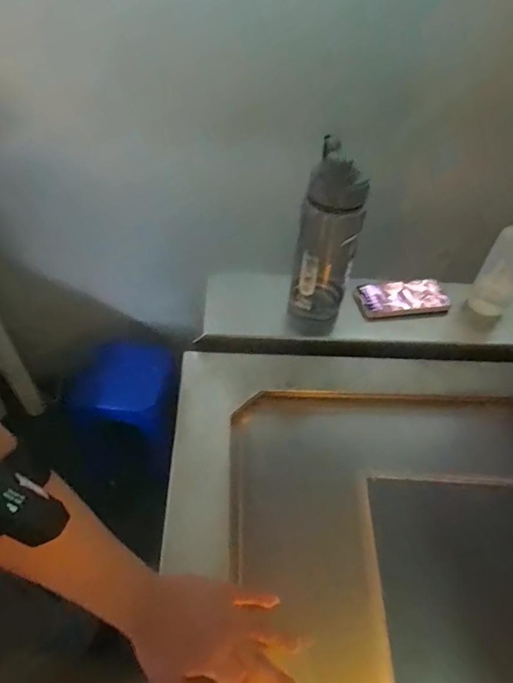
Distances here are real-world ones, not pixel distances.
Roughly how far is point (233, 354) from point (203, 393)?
3.71 inches

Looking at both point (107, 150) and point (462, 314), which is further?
point (107, 150)

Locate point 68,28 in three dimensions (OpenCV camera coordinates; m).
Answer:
(-0.434, -0.721, 1.075)

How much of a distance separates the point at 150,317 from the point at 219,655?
1501 mm

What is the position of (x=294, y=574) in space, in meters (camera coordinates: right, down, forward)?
(0.060, 0.366, 0.638)

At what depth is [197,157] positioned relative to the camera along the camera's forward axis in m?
1.494

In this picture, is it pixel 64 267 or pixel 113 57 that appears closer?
pixel 113 57

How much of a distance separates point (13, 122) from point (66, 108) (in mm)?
145

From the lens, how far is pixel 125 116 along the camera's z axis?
1339 millimetres

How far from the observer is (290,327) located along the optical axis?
76.8 centimetres

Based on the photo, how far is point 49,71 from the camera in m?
1.150

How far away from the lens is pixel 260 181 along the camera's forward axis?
5.390 feet

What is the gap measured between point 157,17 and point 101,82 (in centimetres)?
22.7

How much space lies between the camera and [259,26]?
54.29 inches

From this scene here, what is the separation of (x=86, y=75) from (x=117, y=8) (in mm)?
170

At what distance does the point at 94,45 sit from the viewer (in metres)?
1.139

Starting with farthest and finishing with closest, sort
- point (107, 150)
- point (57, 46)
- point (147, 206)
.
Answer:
point (147, 206)
point (107, 150)
point (57, 46)

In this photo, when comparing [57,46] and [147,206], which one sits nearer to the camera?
[57,46]

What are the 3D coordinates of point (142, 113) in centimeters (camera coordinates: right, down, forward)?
(-33.3, -66.6, 133.5)

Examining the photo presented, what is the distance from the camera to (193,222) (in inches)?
64.51

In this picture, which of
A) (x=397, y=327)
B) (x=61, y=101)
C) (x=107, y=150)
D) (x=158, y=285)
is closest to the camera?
(x=397, y=327)

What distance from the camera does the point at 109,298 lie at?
1.693m

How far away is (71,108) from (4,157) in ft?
0.812
